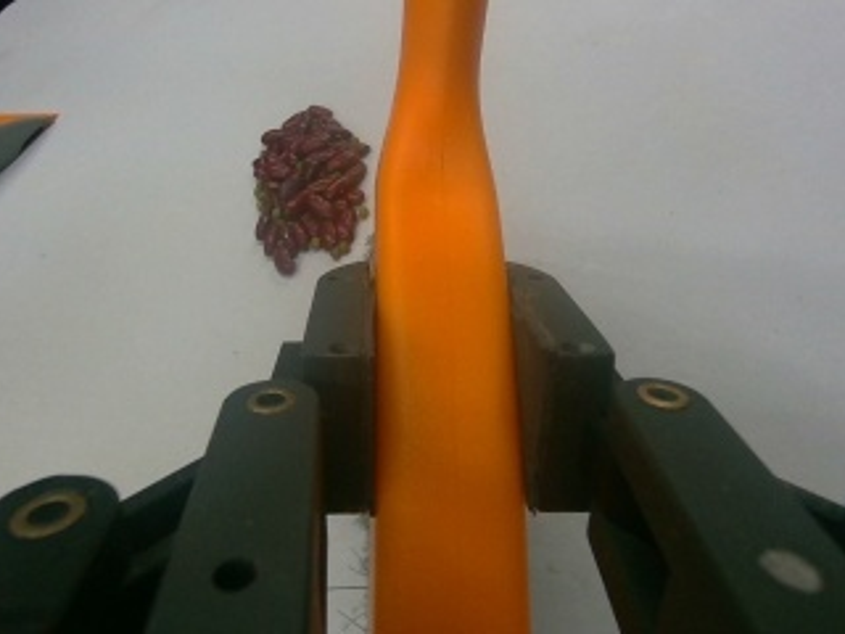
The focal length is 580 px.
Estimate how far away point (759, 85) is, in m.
0.217
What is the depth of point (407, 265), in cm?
8.1
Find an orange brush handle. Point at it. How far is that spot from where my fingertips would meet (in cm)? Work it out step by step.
Where the fingertips would meet: at (434, 361), depth ~ 11.2 cm
Orange brush handle: at (450, 532), depth ~ 8.0 cm
Ahead = object depth - fingertip depth = 8.0 - 11.2 = -3.2 cm
Right of the fingertips ~ 0.0 cm
Down from the fingertips ~ 2.2 cm
Total distance = sqrt(ahead**2 + right**2 + down**2) = sqrt((-3.2)**2 + 0.0**2 + 2.2**2) = 3.9 cm
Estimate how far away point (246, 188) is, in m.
0.280
